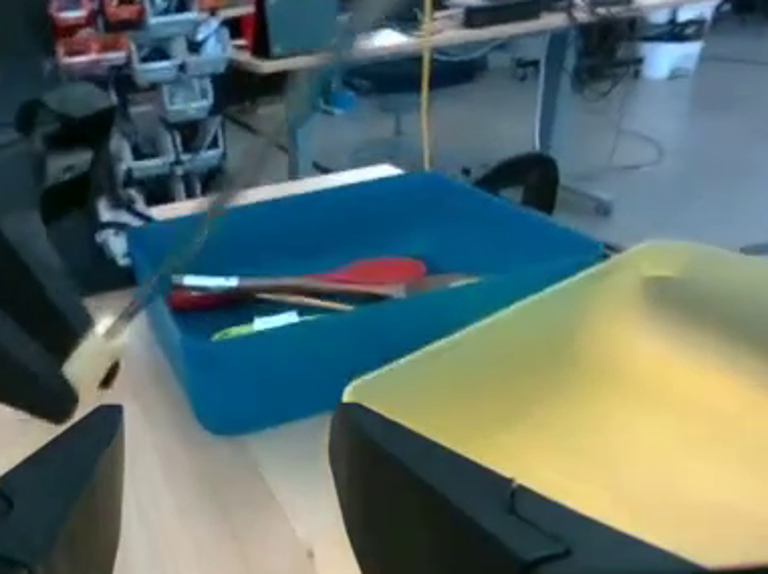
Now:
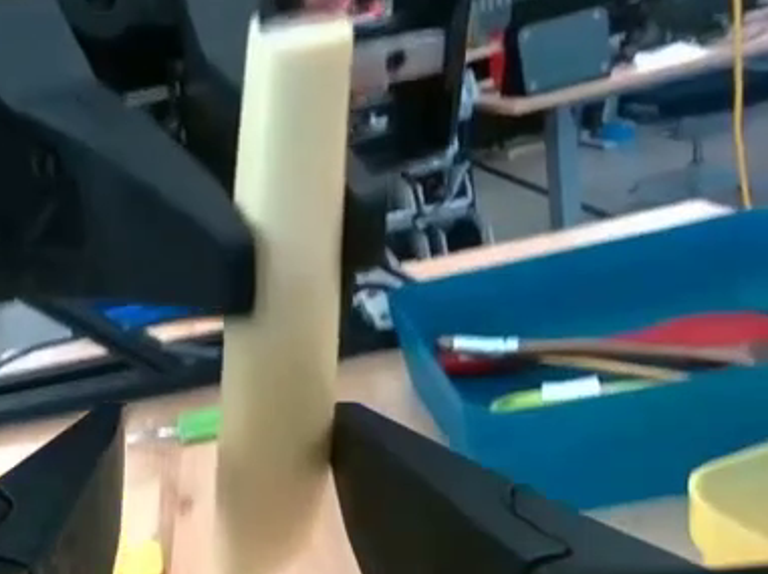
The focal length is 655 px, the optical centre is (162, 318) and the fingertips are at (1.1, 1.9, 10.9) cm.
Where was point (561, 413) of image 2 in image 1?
[261, 340]
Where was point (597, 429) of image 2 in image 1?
[289, 353]
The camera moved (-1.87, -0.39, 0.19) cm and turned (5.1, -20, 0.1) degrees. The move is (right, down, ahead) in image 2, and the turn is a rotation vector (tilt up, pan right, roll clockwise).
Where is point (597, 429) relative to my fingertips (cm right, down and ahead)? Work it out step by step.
In image 1: (289, 353)
Lens distortion: small, but the point shifts too little to triangulate reliably
Depth by eye ≈ 29.6 cm
Right of the camera ≈ 19.9 cm
Down from the camera ≈ 5.1 cm
From the fingertips = (right, down, depth) - fingertips = (19.9, 5.1, 29.6) - (1.1, 1.9, 10.9) = (18.8, 3.2, 18.7) cm
Would the fingertips close on that exact spot? no
